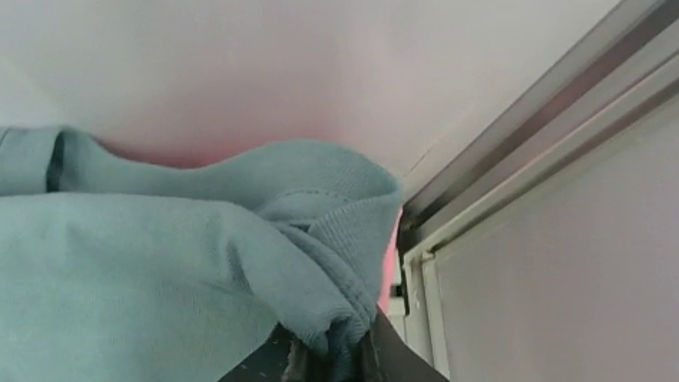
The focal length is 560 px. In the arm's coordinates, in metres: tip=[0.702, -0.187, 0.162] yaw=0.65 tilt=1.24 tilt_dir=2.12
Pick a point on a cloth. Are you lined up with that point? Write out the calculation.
Cloth: pixel (56, 272)
Going straight down, the gripper lands at: (334, 312)
Error right in the picture ≈ -0.084 m
Error up in the picture ≈ 0.026 m
Picture right, in the arm's axes = (cos(yaw), sin(yaw)) = (cos(0.65), sin(0.65)) = (0.796, 0.605)
Picture up, in the arm's axes = (-sin(yaw), cos(yaw)) = (-0.605, 0.796)
Move = error right × picture right + error up × picture up = -0.084 × (0.796, 0.605) + 0.026 × (-0.605, 0.796) = (-0.083, -0.030) m
Goal = tip + move = (0.702, -0.187) + (-0.083, -0.030) = (0.619, -0.217) m
Distance to move = √((-0.083)² + (-0.030)²) = 0.088 m
Lined up (within 0.02 m)? 0.088 ≥ 0.02, so no
